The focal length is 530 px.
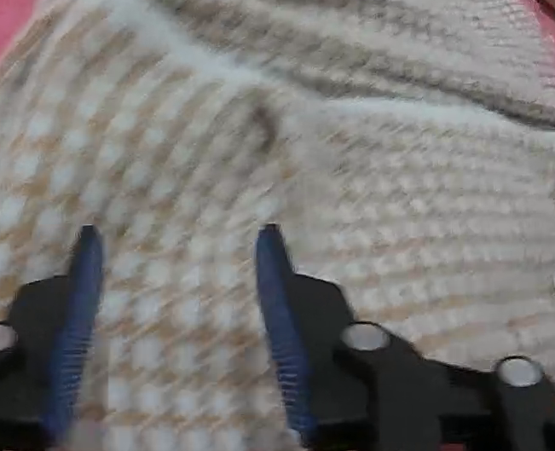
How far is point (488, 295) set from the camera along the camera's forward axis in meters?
0.209

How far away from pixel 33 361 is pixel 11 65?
0.430 feet

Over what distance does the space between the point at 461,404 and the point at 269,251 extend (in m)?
0.054

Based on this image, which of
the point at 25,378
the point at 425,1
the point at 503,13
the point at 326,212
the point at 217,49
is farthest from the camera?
the point at 503,13

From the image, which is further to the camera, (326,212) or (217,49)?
(217,49)

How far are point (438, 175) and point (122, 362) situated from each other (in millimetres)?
162

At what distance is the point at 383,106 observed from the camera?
0.242 meters

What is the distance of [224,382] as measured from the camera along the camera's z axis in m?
0.155

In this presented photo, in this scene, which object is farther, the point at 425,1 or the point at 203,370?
the point at 425,1

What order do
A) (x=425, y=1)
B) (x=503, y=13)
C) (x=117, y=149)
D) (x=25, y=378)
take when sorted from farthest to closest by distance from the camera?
(x=503, y=13), (x=425, y=1), (x=117, y=149), (x=25, y=378)

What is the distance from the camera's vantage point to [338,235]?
7.62 inches

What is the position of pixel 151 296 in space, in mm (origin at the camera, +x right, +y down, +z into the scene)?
(-37, 22, 155)

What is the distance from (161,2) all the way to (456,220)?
0.163m

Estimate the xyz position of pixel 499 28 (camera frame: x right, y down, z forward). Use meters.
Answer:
(0.193, -0.153, 0.392)

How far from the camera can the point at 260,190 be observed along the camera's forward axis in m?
0.189

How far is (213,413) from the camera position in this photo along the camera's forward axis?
0.149 metres

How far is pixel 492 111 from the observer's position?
0.308 meters

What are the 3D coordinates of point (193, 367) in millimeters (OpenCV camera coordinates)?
(-24, 43, 152)

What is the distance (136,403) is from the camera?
141mm

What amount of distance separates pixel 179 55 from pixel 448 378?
15.0 centimetres

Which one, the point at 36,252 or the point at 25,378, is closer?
the point at 25,378

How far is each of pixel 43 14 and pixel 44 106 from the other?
47 mm

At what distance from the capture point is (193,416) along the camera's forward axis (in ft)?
0.479
